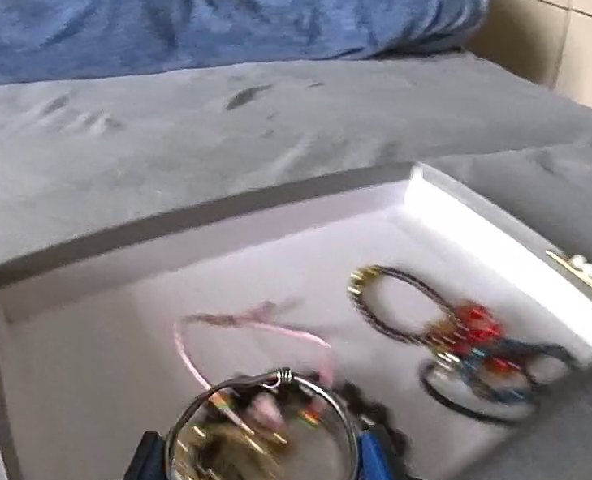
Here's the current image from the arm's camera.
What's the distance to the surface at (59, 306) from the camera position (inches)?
Close to 9.6 in.

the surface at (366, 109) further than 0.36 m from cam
Yes

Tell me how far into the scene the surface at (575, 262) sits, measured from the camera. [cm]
Depth: 26.6 cm.

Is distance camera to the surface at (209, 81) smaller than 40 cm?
No

